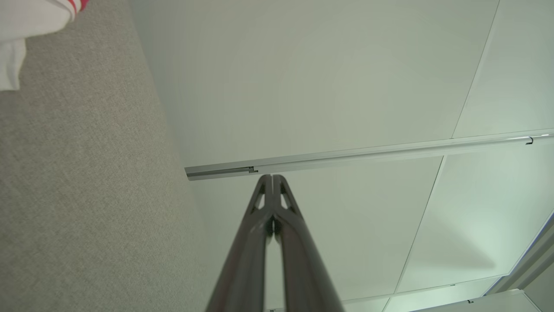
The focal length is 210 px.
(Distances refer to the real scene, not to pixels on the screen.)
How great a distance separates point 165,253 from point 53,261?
164mm

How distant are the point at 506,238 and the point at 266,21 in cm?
174.4

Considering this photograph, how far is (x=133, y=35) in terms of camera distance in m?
0.303

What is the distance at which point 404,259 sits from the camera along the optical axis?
119.2 cm

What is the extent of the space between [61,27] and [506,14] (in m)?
0.988

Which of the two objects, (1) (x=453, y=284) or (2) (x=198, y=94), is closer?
(2) (x=198, y=94)

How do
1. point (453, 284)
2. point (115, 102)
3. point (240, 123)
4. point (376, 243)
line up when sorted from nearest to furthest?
point (115, 102), point (240, 123), point (376, 243), point (453, 284)

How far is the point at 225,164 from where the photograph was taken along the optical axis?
758 mm

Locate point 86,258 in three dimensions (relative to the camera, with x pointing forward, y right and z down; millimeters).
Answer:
(167, -159, 79)

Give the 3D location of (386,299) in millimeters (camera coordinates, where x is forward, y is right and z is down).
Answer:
(1390, 728, 909)

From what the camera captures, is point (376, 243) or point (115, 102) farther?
point (376, 243)

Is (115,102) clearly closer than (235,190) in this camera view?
Yes

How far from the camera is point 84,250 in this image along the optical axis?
16.7 cm

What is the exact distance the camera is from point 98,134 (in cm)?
19.8

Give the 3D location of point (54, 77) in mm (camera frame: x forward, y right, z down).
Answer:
(158, -177, -68)

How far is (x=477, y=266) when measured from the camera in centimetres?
132.5

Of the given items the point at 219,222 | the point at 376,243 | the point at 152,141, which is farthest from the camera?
the point at 376,243

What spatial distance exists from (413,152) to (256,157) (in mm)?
602

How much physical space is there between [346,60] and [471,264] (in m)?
1.560

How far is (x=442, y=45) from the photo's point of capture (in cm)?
60.9

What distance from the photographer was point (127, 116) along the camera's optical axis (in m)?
0.253

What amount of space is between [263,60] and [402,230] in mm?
1021

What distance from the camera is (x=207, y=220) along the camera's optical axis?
2.916 feet
